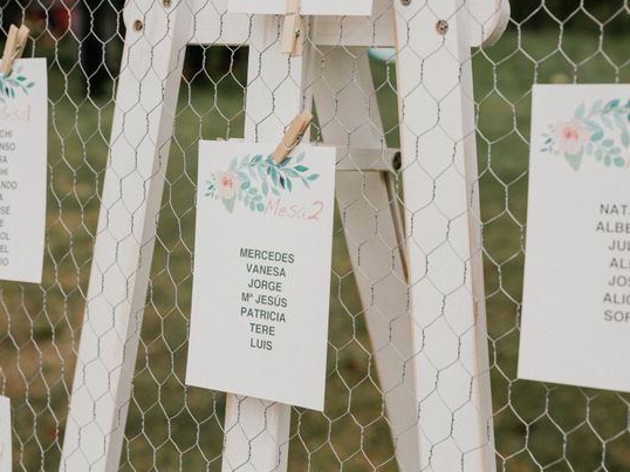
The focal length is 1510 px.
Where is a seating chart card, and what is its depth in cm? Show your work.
Location: (261, 272)
Endpoints: (261, 396), (264, 145)
Size in pixels = sqrt((264 - 261)^2 + (396 - 145)^2) = 251 px
True size ≈ 18.5 cm
Depth = focal length * true size / size in pixels = 1510 * 18.5 / 251 = 111.3 cm
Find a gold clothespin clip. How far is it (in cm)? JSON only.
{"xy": [293, 27], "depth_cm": 109.4}
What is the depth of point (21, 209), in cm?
128.2
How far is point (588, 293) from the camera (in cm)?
98.5
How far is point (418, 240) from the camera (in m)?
1.070
